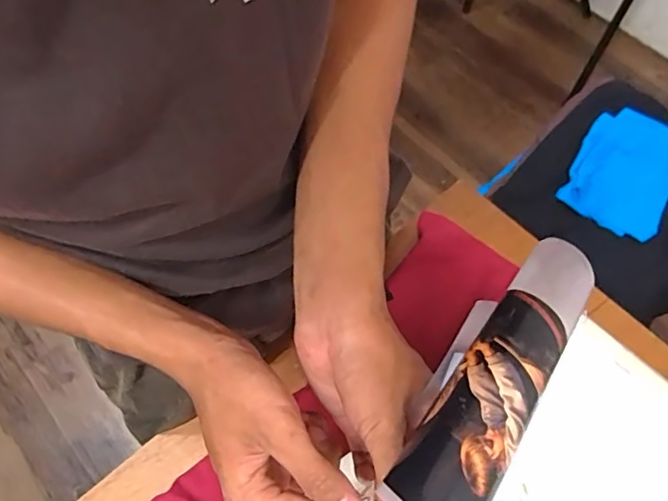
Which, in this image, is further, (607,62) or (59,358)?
(607,62)

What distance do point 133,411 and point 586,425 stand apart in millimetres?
478

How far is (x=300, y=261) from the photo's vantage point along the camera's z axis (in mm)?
335

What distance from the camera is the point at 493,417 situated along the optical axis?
262mm

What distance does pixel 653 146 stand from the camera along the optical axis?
0.992m

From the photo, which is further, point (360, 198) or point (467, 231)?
point (467, 231)

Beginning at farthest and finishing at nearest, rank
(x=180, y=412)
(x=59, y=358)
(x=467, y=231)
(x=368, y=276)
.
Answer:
(x=59, y=358)
(x=467, y=231)
(x=180, y=412)
(x=368, y=276)

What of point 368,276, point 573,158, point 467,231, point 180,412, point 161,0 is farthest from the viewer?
point 573,158

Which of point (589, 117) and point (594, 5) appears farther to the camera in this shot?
point (594, 5)

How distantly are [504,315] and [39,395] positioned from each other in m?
1.534

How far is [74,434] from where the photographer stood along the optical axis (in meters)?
1.426

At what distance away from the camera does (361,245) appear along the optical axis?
316 millimetres

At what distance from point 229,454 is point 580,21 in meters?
2.119

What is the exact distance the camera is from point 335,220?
32.4 cm

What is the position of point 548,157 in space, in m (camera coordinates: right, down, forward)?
(0.397, -0.167, 1.008)

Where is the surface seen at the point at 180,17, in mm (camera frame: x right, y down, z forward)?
(-58, -88, 220)

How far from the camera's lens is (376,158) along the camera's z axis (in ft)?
1.117

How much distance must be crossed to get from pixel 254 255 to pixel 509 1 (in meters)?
2.095

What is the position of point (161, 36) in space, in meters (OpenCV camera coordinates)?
(-0.066, -0.081, 0.222)

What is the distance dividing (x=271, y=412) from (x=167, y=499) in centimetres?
36.7

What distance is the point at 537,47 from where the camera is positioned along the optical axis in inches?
80.01

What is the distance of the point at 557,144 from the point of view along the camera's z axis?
3.346ft

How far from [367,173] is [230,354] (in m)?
0.135
